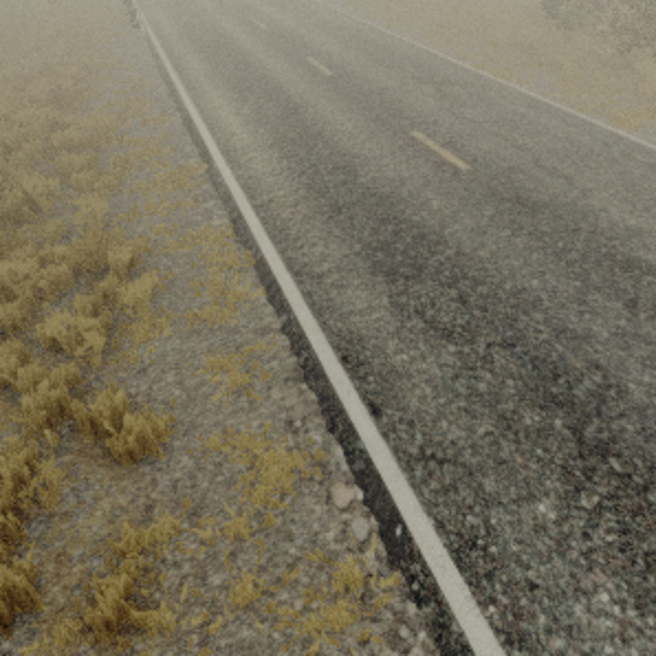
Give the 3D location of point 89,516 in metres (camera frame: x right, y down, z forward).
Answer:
(-1.93, 1.47, 6.50)

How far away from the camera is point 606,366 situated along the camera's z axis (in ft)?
22.5

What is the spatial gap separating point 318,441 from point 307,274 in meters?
2.86

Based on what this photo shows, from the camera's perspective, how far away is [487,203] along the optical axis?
33.2ft

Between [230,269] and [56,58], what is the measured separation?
1512 centimetres

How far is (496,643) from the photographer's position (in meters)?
4.94

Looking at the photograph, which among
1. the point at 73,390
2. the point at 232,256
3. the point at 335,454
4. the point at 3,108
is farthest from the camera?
the point at 3,108

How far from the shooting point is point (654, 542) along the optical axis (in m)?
5.27

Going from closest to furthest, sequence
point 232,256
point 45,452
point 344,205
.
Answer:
point 45,452 → point 232,256 → point 344,205

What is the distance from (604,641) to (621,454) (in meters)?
1.64

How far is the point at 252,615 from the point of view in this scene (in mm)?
5493

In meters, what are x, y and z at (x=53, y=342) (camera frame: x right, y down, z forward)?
(-3.06, 0.06, 8.58)

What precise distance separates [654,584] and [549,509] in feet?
2.94

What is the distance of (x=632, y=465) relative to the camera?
585 centimetres

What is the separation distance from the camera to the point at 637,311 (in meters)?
7.53

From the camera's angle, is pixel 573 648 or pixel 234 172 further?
pixel 234 172

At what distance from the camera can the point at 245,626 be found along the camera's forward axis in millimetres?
5491

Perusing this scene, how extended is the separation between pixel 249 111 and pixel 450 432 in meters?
10.8

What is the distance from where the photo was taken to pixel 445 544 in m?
5.60

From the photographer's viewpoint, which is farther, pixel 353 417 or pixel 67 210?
pixel 67 210

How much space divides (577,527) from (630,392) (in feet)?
5.38

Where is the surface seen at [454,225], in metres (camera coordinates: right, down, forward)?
(1.79, -1.47, 9.65)

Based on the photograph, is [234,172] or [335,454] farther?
[234,172]
